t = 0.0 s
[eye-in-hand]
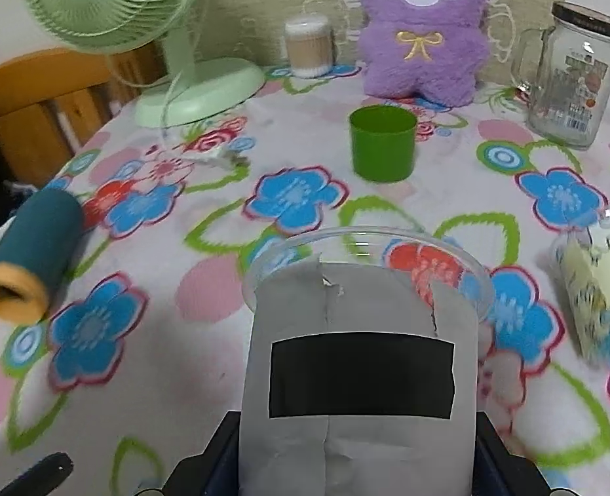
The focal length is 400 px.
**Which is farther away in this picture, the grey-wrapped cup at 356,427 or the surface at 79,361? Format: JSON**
{"result": "surface at 79,361"}

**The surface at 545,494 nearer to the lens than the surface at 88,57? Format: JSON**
{"result": true}

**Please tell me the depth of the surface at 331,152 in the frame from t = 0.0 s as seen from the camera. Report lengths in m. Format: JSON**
{"result_m": 0.344}

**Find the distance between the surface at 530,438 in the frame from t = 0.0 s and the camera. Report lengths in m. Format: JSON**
{"result_m": 0.158}

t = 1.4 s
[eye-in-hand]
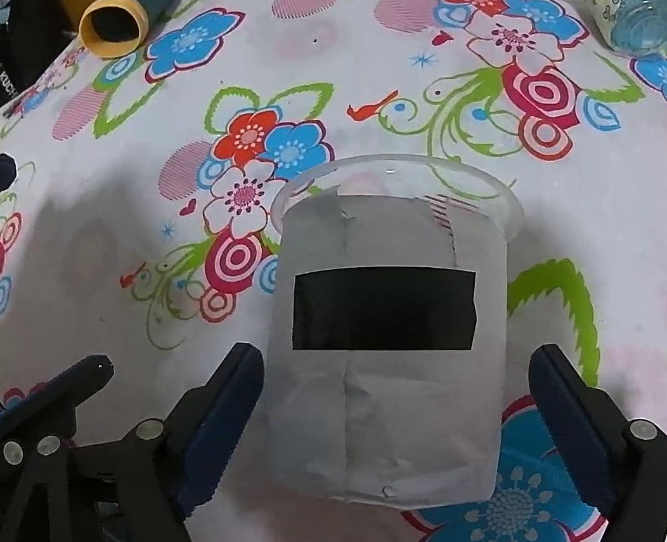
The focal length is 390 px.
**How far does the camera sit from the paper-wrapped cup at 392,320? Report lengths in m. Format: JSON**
{"result_m": 0.079}

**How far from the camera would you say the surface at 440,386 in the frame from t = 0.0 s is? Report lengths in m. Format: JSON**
{"result_m": 0.078}

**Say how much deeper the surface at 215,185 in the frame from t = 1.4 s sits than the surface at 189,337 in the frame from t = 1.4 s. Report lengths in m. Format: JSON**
{"result_m": 0.029}

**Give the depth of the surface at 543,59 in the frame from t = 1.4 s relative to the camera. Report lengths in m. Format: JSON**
{"result_m": 0.189}

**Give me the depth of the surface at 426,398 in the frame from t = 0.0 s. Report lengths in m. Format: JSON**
{"result_m": 0.076}

